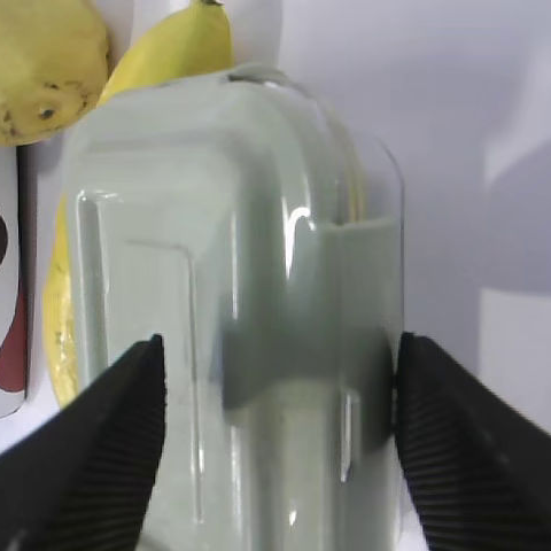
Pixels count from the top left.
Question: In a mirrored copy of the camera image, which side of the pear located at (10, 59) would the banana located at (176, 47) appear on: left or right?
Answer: left

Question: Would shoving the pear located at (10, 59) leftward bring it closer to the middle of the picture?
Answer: no

